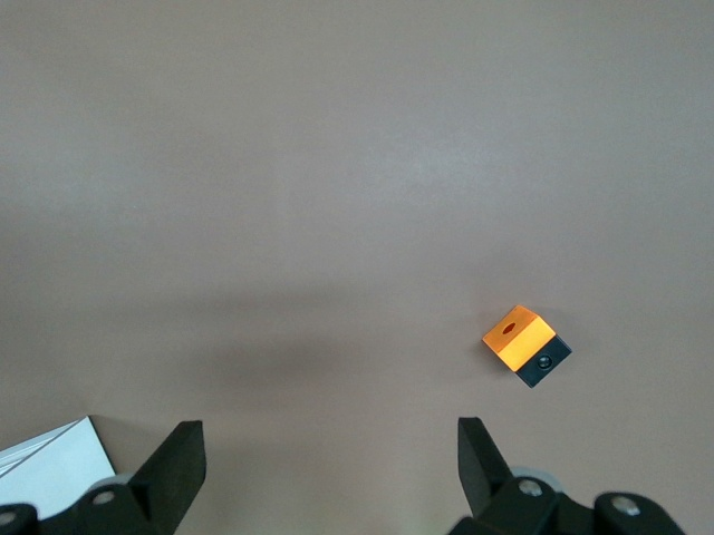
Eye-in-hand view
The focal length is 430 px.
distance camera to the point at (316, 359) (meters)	0.618
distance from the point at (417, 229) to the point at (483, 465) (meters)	0.488
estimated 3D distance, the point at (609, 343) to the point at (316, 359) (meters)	0.417
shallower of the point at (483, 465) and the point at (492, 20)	point at (483, 465)
